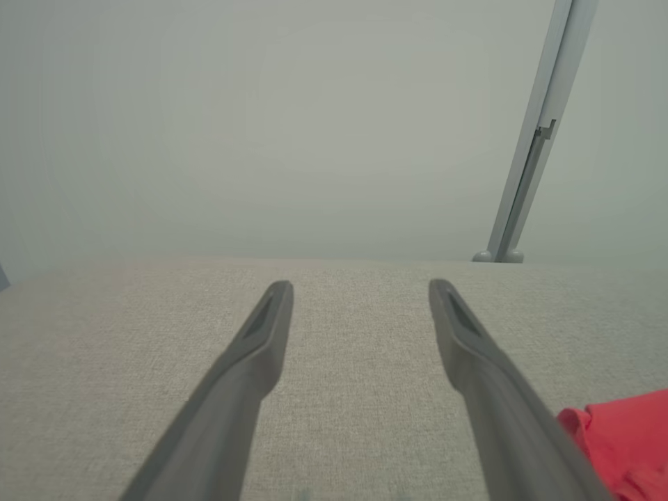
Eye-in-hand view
Depth to the spot at (58, 252), please.
Answer:
65.2cm.
What is the distance between the camera and the spot at (623, 443)?
Answer:
15.9cm.
which one closer to camera, the spot at (472, 275) or the spot at (436, 479)?
Answer:
The spot at (436, 479).
Say the depth of the spot at (235, 253).
Answer:
66.9cm.
What's the depth to the spot at (316, 104)?
Answer:
56.3cm.
